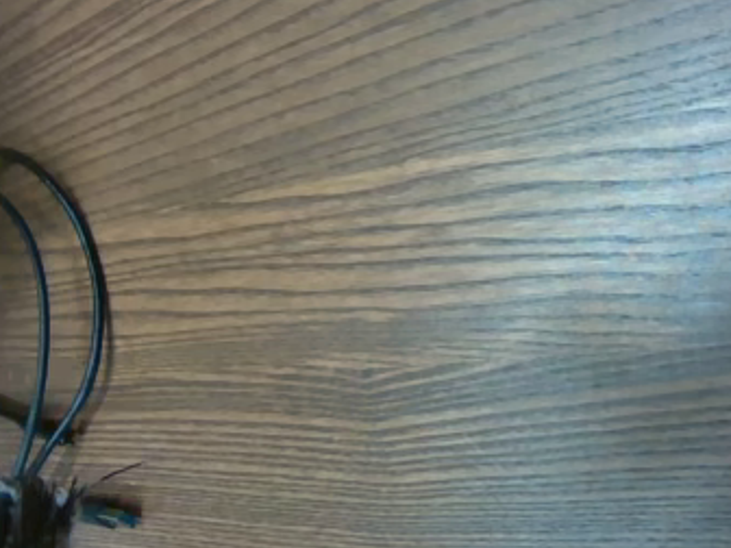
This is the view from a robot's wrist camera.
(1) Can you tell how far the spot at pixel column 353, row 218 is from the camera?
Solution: 26.3 cm
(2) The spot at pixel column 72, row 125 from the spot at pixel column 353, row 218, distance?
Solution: 15.6 cm
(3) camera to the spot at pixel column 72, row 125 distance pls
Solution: 33.4 cm
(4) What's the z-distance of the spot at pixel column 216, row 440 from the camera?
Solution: 30.0 cm
